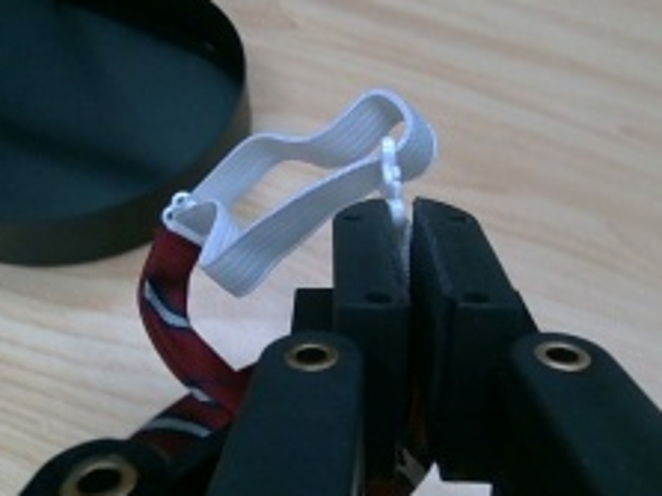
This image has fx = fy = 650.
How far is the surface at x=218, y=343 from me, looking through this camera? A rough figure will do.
23 cm

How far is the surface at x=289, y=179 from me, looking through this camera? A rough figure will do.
28 cm

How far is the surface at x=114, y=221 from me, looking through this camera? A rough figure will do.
24 cm

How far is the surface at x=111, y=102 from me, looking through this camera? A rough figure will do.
30 cm

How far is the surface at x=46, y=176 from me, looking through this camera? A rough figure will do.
28 cm

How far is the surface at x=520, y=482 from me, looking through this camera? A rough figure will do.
7 cm

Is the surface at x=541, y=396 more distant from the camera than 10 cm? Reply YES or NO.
NO

